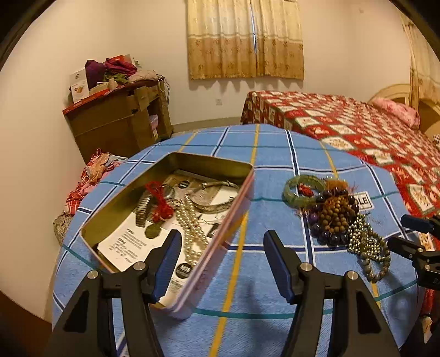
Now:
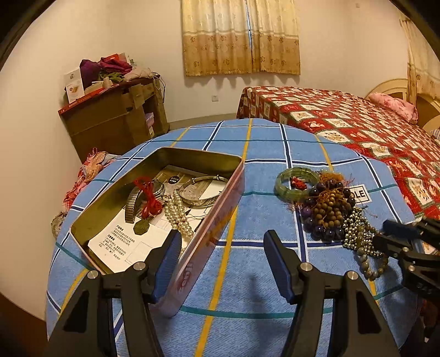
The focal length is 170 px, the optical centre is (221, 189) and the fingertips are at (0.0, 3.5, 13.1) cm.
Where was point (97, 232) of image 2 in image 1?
[106, 235]
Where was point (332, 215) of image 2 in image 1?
[337, 221]
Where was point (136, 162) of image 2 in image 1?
[146, 166]
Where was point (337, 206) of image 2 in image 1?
[342, 213]
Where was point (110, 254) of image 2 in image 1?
[121, 258]
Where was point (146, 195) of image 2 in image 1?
[156, 199]
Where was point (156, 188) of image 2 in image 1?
[166, 192]
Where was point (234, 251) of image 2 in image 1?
[246, 255]
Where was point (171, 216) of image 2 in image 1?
[183, 221]
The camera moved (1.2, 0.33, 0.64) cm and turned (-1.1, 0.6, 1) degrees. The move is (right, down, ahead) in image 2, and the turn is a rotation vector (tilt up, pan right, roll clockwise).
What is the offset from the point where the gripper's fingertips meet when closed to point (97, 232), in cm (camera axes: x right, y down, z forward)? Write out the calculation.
In image 1: (106, 235)
Lens distortion: too large to triangulate
Depth ≈ 17.8 cm
Right of the camera ≈ -16.9 cm
Down from the camera ≈ 5.8 cm
From the fingertips = (right, down, depth) - fingertips = (-16.9, 5.8, 17.8) - (0.0, 3.5, 13.1) = (-16.9, 2.3, 4.7) cm
Is that point where the fingertips would close? no
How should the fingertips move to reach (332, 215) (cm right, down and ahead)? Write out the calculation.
In image 1: (337, 221)
Lens distortion: too large to triangulate
Depth ≈ 15.9 cm
Right of the camera ≈ 12.4 cm
Down from the camera ≈ 3.0 cm
From the fingertips = (right, down, depth) - fingertips = (12.4, 3.0, 15.9) - (0.0, 3.5, 13.1) = (12.4, -0.5, 2.8) cm
Is that point where the fingertips would close? no
